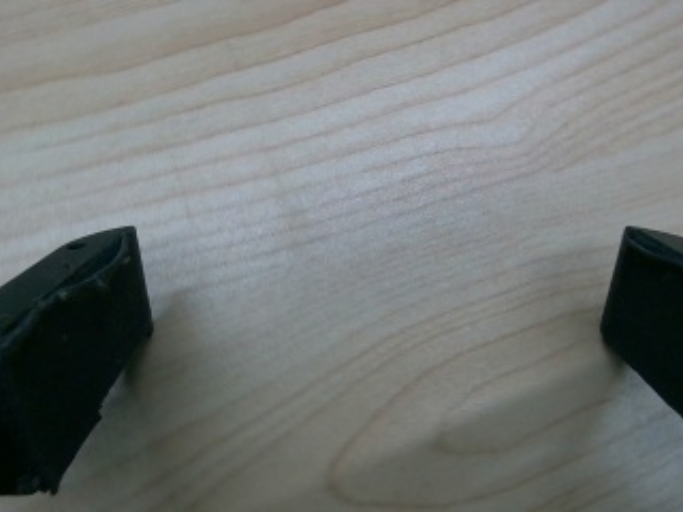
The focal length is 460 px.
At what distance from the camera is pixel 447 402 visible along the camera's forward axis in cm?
8.8

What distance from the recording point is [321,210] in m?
0.104

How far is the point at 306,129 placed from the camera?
11.3 cm

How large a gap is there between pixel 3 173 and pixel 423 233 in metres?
0.098

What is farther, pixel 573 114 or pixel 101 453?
pixel 573 114

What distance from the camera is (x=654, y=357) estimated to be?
0.073m

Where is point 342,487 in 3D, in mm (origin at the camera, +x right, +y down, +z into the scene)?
(0, 41, 83)

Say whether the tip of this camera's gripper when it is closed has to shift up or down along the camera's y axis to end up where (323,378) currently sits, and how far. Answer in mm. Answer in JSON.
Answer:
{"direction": "down", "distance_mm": 28}

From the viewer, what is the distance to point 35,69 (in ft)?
0.394

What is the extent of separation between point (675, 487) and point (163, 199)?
4.60 inches

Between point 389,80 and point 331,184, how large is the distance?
0.035 m

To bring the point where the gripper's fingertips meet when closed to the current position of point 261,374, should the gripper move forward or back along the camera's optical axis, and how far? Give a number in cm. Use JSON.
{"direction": "back", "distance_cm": 1.7}

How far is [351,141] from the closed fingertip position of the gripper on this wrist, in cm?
2.3

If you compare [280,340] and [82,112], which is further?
[82,112]

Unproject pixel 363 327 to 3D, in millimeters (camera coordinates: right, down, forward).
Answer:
(5, 14, 94)

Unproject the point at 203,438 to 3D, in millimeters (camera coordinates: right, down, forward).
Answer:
(-25, 34, 86)

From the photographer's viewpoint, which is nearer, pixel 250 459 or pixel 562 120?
pixel 250 459

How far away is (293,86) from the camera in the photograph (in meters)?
0.118

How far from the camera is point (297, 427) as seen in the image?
0.086m

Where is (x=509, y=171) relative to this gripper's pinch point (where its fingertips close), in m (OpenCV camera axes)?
(0.034, -0.015, 0.001)

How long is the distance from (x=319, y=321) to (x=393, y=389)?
20 mm

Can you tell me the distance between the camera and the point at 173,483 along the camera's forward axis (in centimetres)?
8.3

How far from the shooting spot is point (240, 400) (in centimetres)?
8.8

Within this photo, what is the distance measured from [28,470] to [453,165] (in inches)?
3.79
